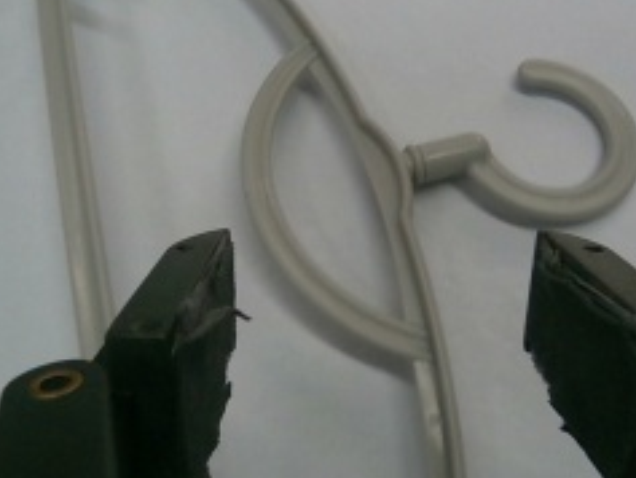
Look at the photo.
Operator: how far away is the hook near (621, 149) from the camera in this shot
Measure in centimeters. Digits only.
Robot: 19.4
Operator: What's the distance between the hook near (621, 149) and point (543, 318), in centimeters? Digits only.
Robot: 12.8
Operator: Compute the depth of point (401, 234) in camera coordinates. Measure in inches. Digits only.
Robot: 7.4
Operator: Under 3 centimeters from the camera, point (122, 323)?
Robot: No.
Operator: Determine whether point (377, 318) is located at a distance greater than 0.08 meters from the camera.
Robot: Yes.
